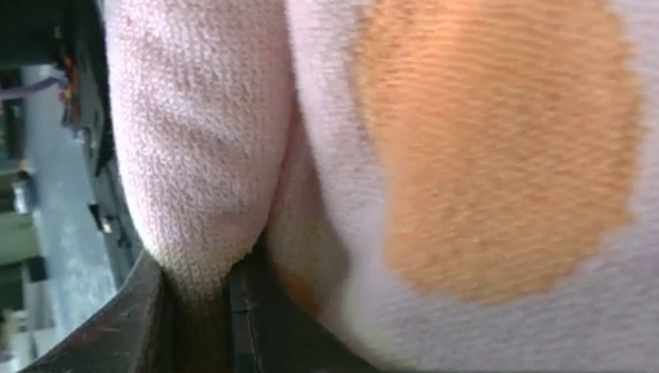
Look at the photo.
How far does the camera sit from the point at (316,333)? -> Roughly 9.3 centimeters
Which is nearer to the camera, would you say: the point at (398,122) or the point at (641,156)? -> The point at (641,156)
The point at (97,366) or the point at (239,80): which one is nearer the camera? -> The point at (97,366)
How do the point at (535,282) and the point at (102,159) compare, which is closer to the camera? -> The point at (535,282)
how far between the point at (316,333) and the point at (398,122) -> Roughly 3.3 centimeters
